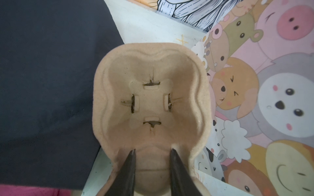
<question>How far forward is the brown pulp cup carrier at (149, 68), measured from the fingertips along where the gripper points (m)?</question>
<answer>0.055</answer>
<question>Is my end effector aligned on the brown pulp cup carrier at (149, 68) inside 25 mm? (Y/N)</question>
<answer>N.</answer>
